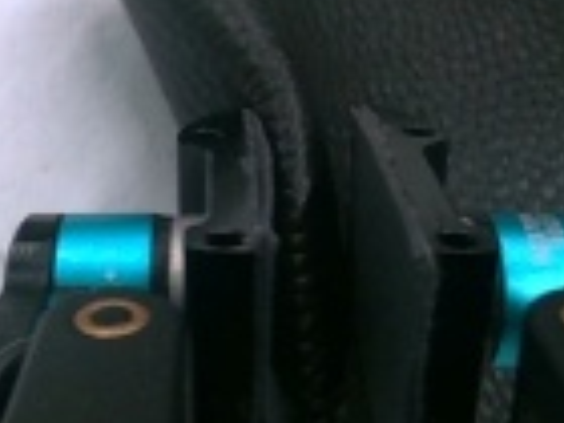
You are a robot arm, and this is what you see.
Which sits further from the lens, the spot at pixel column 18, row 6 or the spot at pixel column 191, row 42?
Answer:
the spot at pixel column 18, row 6
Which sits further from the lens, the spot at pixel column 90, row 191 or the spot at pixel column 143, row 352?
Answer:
the spot at pixel column 90, row 191
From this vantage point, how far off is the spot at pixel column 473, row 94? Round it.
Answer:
12 centimetres
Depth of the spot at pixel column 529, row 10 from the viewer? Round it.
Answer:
13 centimetres
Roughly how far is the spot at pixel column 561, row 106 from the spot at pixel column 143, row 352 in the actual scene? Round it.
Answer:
8 centimetres
